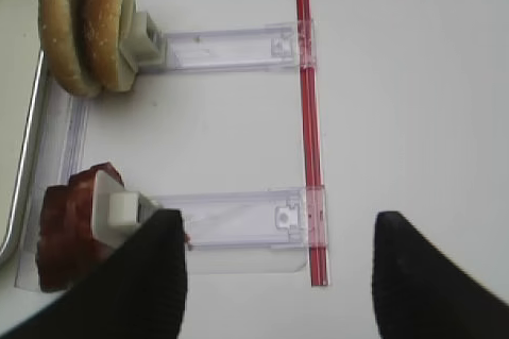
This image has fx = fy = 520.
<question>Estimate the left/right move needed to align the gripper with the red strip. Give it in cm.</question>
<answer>2.2 to the right</answer>
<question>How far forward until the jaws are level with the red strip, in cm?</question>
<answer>24.1</answer>
